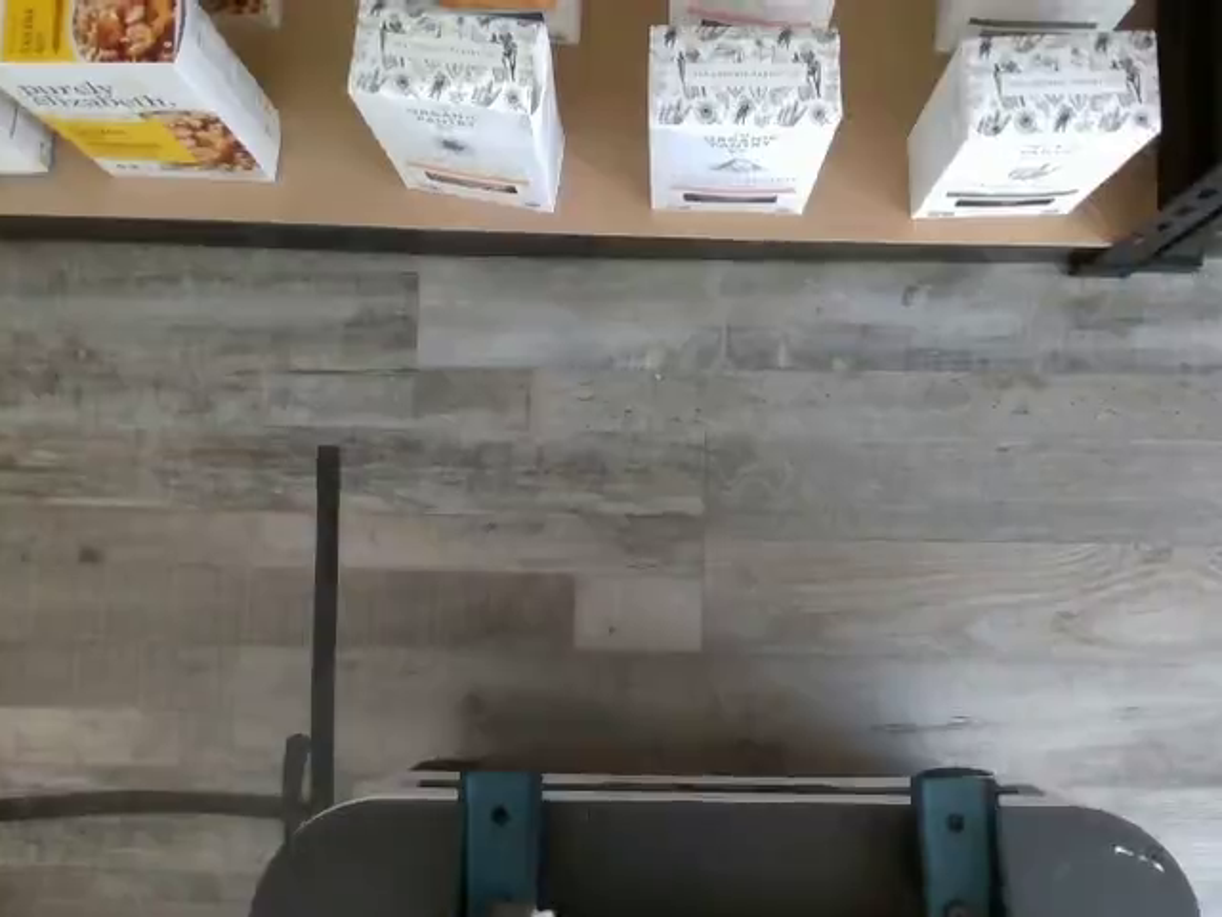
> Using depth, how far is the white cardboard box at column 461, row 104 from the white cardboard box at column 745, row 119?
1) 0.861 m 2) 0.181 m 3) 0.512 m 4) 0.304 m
2
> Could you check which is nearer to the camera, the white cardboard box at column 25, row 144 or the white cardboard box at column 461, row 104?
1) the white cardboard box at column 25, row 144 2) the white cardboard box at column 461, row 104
2
